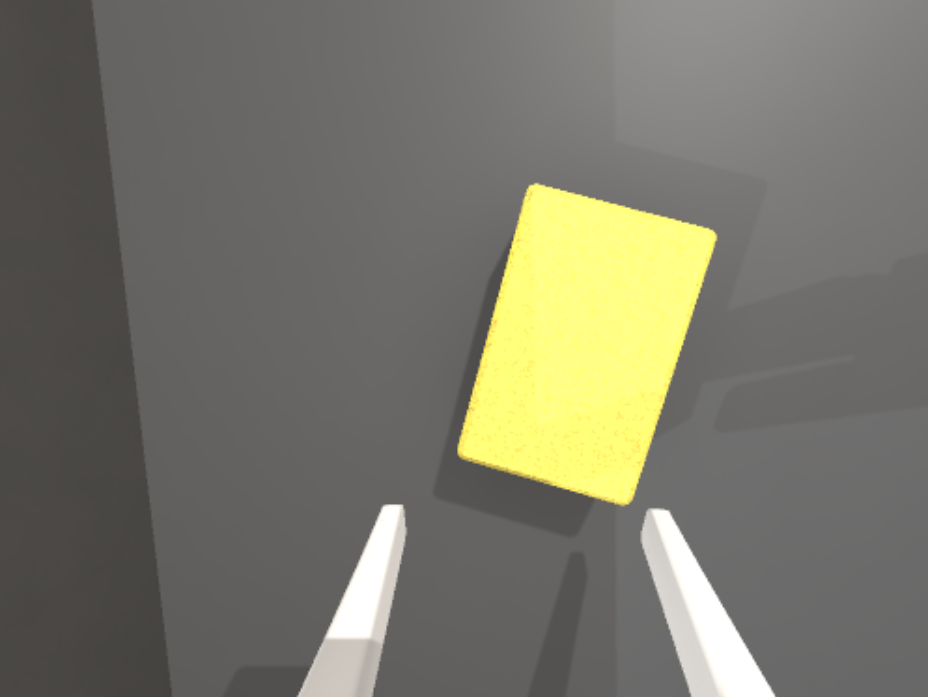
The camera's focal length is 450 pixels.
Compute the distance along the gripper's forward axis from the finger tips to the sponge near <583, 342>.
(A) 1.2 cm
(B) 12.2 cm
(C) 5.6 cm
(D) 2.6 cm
(D) 2.6 cm
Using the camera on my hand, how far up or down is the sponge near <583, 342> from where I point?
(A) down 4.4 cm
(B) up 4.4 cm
(B) up 4.4 cm
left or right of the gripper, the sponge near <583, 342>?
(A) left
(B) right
(B) right
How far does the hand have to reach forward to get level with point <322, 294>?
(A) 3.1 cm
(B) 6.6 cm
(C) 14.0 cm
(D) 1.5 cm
(B) 6.6 cm
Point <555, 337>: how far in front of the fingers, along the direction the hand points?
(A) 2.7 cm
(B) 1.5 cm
(A) 2.7 cm
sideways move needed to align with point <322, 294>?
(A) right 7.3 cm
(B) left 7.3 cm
(B) left 7.3 cm
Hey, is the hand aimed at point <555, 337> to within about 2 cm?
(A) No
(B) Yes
(A) No
